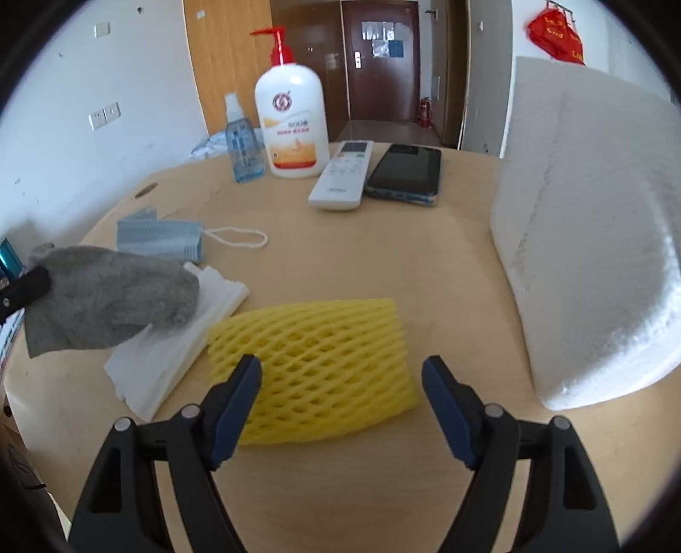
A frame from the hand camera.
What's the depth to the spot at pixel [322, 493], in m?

Its depth is about 0.095 meters.

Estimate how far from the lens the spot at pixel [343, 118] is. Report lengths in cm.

Roughly 291.7 centimeters from the viewpoint.

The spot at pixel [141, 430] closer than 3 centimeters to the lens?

no

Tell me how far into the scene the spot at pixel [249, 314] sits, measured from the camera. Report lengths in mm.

The depth is 131 millimeters.

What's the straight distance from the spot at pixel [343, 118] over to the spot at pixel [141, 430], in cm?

My estimate is 367.2 centimeters.

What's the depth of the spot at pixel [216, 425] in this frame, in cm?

Around 6.5 centimeters.

